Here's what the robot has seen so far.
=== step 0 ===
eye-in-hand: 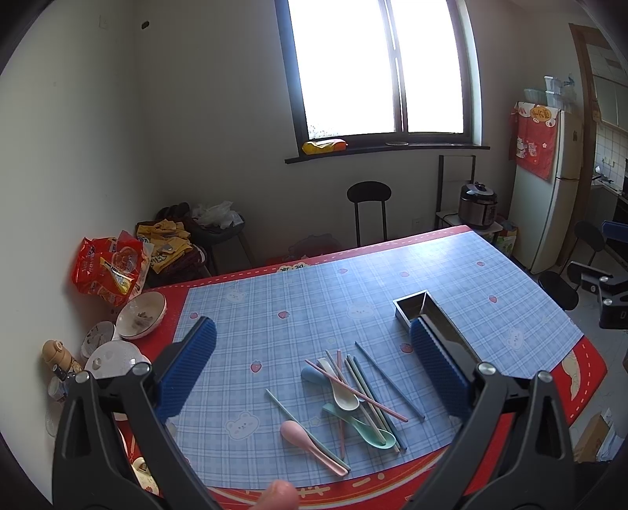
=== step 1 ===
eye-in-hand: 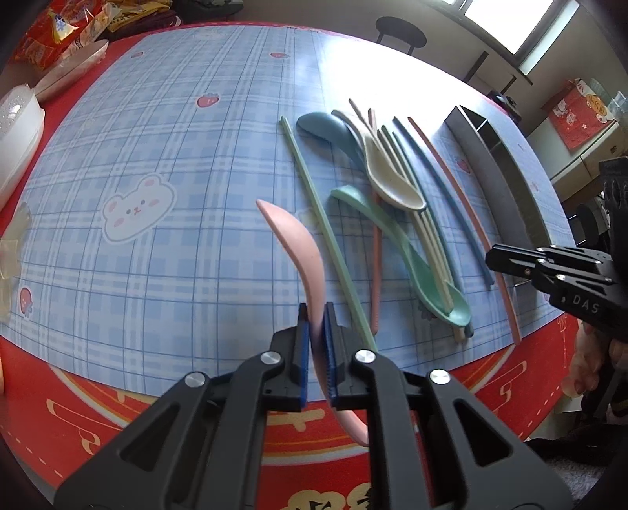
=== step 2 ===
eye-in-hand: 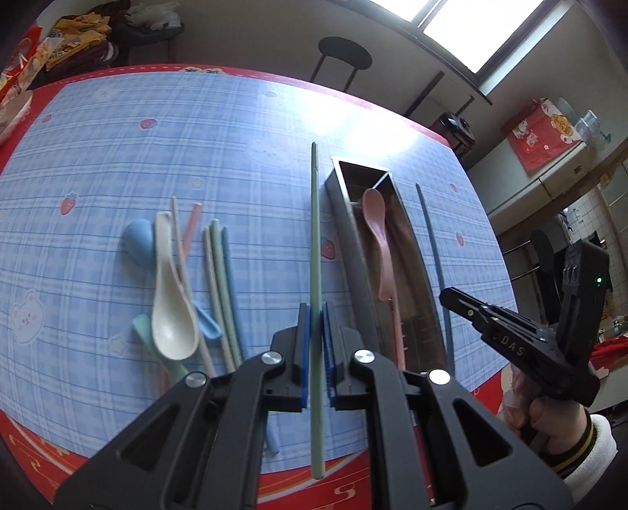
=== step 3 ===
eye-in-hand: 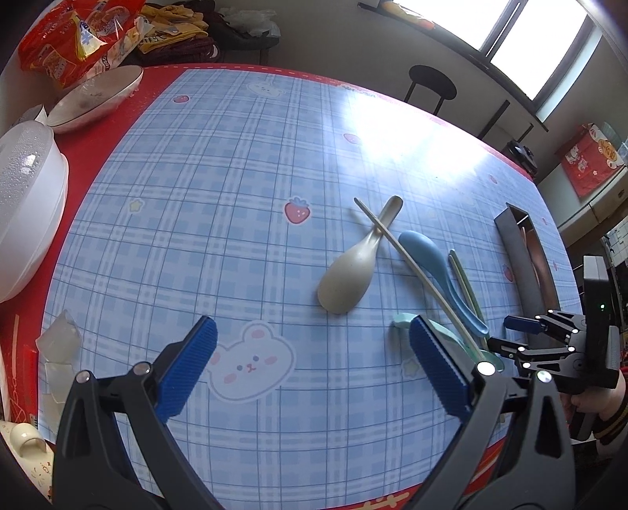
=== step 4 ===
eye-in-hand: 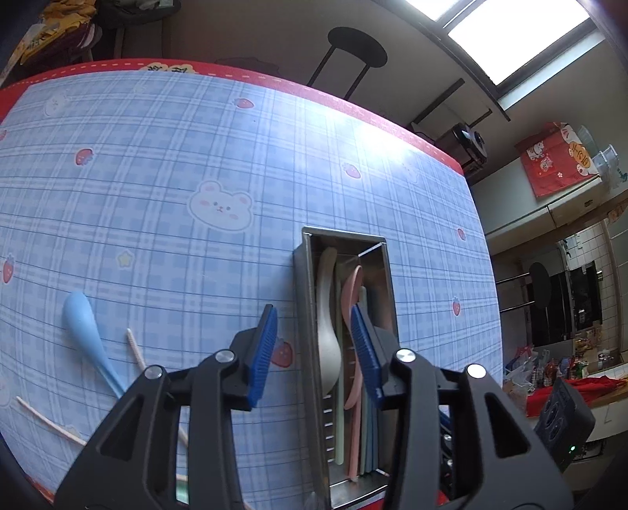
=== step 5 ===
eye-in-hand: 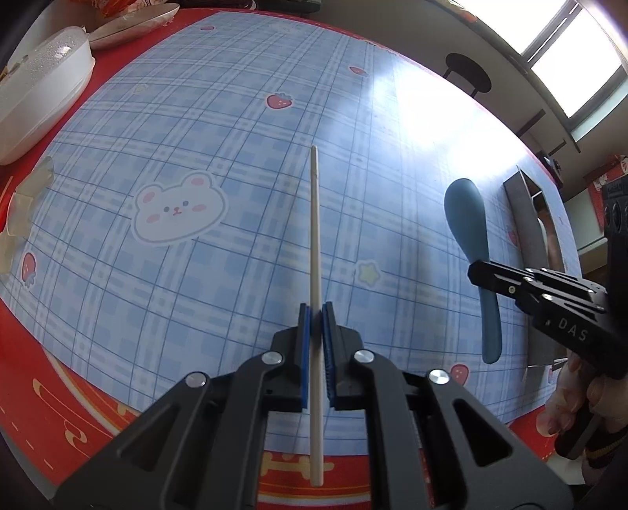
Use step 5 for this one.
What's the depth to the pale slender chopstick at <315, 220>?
15.1 centimeters.

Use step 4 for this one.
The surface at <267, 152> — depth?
27.2 centimeters.

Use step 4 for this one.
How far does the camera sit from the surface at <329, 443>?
19.0 centimeters.

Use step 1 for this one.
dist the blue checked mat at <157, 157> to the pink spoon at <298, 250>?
16.6 centimeters.

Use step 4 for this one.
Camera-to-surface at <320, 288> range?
23.6 centimeters.

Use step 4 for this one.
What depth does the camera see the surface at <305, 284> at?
20.1 centimeters.

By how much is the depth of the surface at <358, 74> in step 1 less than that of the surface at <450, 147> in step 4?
74.1 centimeters.

